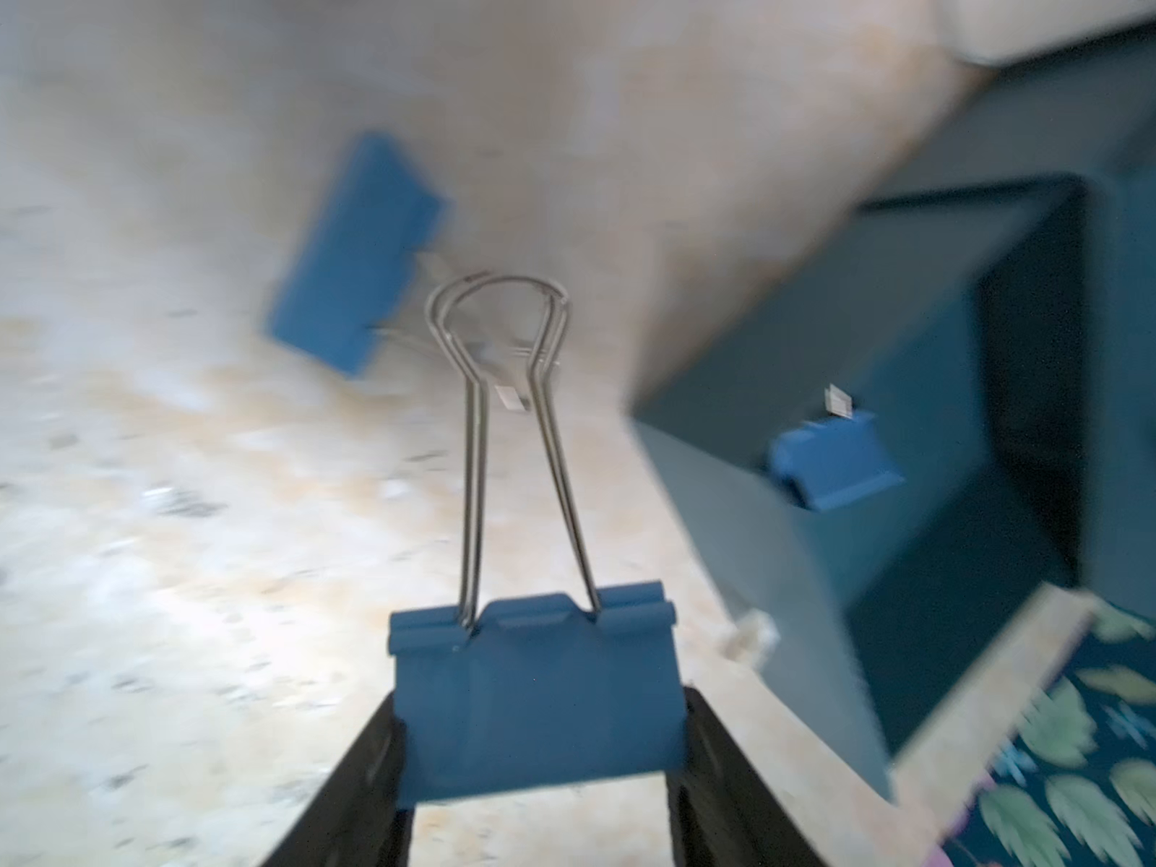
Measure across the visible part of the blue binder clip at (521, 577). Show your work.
Real span ≈ 12.0 cm
Edge pixels: (485, 274), (546, 785)
Span in pixels = √((546 − 485)² + (785 − 274)²) = 515 px
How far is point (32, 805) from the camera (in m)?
0.13
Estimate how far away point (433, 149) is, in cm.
12.9
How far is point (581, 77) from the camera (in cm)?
14.1
